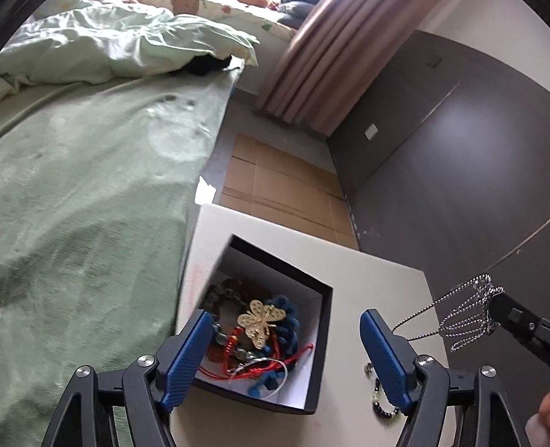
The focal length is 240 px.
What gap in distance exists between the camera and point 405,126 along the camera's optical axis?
1020mm

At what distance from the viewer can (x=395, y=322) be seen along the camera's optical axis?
302 millimetres

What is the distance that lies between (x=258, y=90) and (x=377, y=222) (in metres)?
1.189

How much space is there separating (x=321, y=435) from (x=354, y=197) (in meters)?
1.237

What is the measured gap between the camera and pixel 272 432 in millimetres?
148

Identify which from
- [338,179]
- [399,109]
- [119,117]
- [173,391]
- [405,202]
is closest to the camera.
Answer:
[173,391]

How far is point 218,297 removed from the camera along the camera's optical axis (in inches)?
7.21

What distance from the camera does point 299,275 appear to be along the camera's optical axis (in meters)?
0.203

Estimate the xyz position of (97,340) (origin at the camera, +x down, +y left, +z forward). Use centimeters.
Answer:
(8.7, 14.3, 13.3)

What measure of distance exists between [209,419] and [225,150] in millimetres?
1136

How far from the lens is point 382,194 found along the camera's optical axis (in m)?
1.077

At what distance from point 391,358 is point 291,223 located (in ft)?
3.099

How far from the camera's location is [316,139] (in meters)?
1.717

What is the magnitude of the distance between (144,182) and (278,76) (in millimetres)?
1378

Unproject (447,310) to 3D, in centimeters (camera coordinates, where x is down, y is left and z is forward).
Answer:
(27.7, -57.4, 60.7)

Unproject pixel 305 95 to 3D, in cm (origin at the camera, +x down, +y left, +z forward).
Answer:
(-82.9, -18.9, 138.6)

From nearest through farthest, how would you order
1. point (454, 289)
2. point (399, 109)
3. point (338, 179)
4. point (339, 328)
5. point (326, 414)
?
point (326, 414) → point (339, 328) → point (454, 289) → point (399, 109) → point (338, 179)

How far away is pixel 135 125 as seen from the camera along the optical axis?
30.7cm

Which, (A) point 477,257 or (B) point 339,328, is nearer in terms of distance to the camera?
(B) point 339,328

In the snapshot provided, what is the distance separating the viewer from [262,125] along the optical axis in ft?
4.791

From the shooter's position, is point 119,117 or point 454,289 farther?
point 454,289

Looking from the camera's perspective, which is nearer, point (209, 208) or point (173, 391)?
point (173, 391)

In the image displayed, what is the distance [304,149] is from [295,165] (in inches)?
10.05
